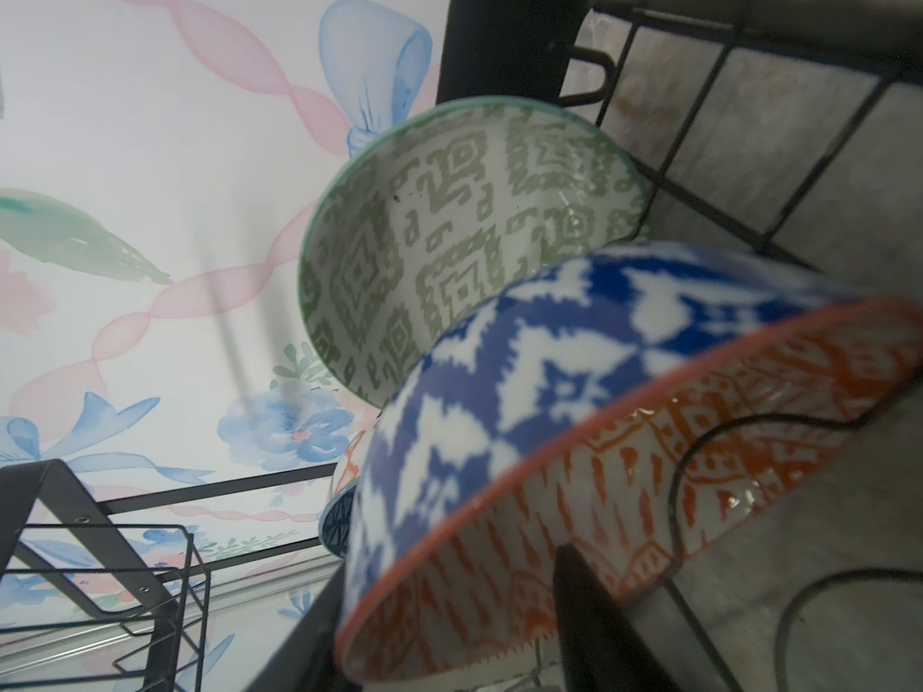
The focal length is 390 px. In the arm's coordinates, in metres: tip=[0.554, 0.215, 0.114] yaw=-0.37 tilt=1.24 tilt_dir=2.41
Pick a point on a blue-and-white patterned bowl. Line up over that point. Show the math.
Blue-and-white patterned bowl: pixel (487, 448)
Spot straight below the gripper: (668, 512)
Offset right in the picture ≈ 0.037 m, ignoring height (the point only appears left of the landing spot because of the viewpoint)
Offset up in the picture ≈ 0.042 m
Picture right, in the arm's axes = (cos(yaw), sin(yaw)) = (cos(-0.37), sin(-0.37)) = (0.932, -0.362)
Picture up, in the arm's axes = (-sin(yaw), cos(yaw)) = (0.362, 0.932)
Move = offset right × picture right + offset up × picture up = 0.037 × (0.932, -0.362) + 0.042 × (0.362, 0.932) = (0.050, 0.026) m
Goal = tip + move = (0.554, 0.215) + (0.050, 0.026) = (0.604, 0.241) m
Distance to move = √(0.050² + 0.026²) = 0.056 m
Lined up before the move (within 0.02 m)? 0.056 ≥ 0.02, so no
